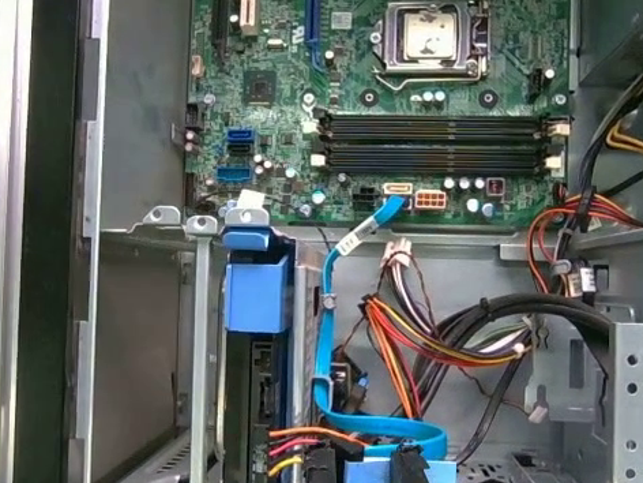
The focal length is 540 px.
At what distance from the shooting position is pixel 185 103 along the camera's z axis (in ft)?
1.195

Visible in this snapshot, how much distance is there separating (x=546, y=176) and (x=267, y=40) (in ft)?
0.662

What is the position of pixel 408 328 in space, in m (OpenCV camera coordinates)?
(0.045, 0.045, 0.280)

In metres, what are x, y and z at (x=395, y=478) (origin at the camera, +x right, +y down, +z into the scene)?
(0.020, 0.063, 0.140)

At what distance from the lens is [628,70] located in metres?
0.324

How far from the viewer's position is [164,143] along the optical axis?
0.333 m

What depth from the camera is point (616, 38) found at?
29.9 centimetres

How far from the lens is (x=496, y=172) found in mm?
336

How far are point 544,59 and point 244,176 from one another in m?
0.206

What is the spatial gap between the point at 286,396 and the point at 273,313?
3.7 cm

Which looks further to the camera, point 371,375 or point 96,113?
point 371,375

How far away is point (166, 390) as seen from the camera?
0.337 meters

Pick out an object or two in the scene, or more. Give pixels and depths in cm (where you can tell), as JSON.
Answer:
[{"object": "blue data cable", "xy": [326, 343]}, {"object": "disk", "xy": [255, 389], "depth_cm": 21.0}]

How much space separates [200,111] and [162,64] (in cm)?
3.8

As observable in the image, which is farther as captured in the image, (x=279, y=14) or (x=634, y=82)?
(x=279, y=14)

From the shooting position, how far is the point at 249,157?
358 millimetres

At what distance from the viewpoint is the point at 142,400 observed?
0.976 ft
